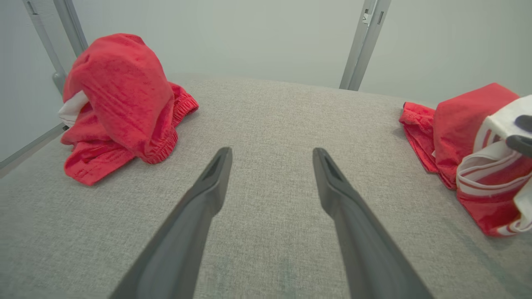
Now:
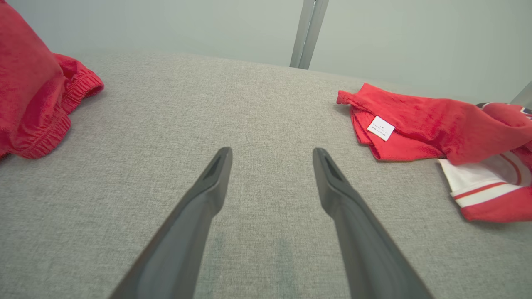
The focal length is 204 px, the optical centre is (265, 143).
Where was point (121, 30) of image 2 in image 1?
[191, 56]
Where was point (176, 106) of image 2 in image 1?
[255, 126]
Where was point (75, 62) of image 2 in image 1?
[178, 87]
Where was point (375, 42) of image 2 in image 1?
[431, 63]
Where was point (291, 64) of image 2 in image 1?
[340, 86]
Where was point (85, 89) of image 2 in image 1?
[186, 109]
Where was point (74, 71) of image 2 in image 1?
[178, 94]
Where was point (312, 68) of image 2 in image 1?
[364, 90]
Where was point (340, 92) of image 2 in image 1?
[404, 117]
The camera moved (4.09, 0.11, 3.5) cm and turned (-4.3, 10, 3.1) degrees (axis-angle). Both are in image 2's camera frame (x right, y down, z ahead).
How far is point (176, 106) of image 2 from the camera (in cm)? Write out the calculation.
Same point in image 1: (255, 126)
Lens distortion: small
With the camera's turn undone = (255, 126) rotated by (4.3, -10, -3.1) degrees = (217, 111)
Shift in x = 217 - 176 = 41 px
Pixels from centre = 217 - 265 = -48 px
Depth = (focal length × move right - pixels from centre × move ahead) / shift = (204 × 4.09 - (-48) × 3.5) / 41 = (834.36 - (-168)) / 41 = 1002.36 / 41 = 24.4 cm
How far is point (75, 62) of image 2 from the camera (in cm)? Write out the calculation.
Same point in image 1: (178, 87)
Lens distortion: too large to triangulate
Estimated depth ≈ 22.3 cm
